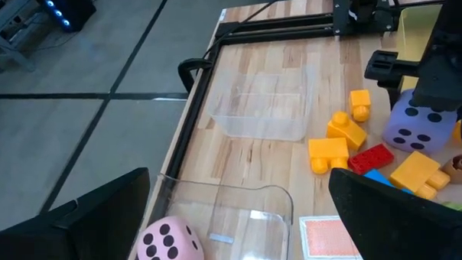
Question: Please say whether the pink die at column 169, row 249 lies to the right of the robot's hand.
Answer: no

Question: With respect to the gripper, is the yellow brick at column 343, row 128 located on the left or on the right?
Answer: It's right for the yellow brick at column 343, row 128.

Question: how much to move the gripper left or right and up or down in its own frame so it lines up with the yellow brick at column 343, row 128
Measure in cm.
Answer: Move 21.0cm to the right and 7.9cm down.

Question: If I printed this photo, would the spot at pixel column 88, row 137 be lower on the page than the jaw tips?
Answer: No.

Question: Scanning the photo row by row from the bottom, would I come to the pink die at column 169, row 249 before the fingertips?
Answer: Yes.

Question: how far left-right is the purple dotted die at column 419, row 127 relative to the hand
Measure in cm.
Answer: Approximately 28.7cm to the right.

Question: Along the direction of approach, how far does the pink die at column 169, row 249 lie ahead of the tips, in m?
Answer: Looks like 0.186m.

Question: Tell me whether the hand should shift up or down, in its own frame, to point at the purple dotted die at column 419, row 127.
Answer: The gripper should go down.

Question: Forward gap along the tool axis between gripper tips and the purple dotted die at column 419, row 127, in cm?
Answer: Estimated 25.3cm.

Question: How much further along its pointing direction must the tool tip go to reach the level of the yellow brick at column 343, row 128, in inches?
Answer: It's 12.8in.

